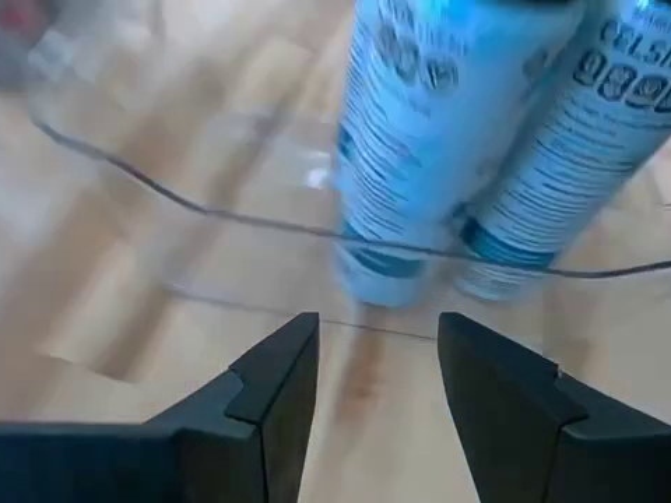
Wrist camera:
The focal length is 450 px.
Compute the x-y correction (gripper frame, no approach) needed to point the gripper at the can @ [659, 49]. [cm] A rough figure will do. Answer: 7 cm to the right, 7 cm up
From the tips of the fingers, how far forward along the approach axis is the can @ [659, 49], in cm? A rough figure will do. Answer: 4 cm
